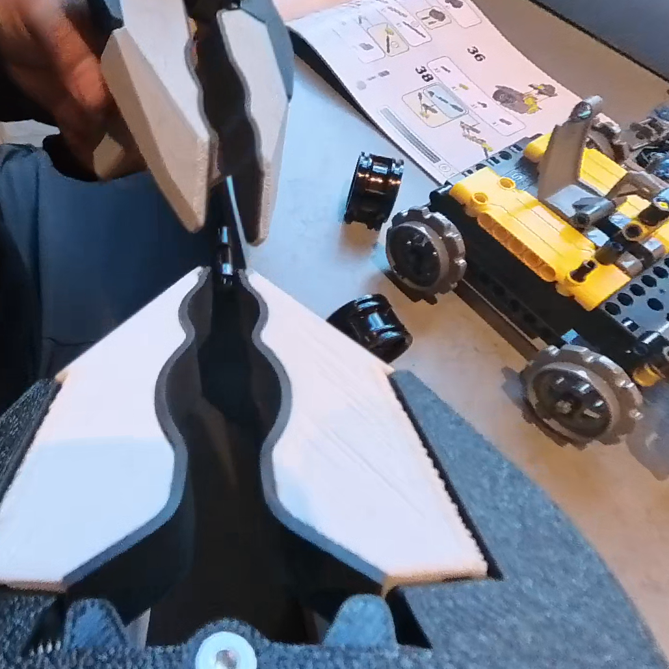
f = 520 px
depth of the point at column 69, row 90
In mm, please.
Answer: approx. 201 millimeters
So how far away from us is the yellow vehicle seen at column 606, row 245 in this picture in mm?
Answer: approx. 223 millimeters
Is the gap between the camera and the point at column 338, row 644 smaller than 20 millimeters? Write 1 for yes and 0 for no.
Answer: 0
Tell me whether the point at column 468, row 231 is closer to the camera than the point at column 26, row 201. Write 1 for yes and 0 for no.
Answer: 1
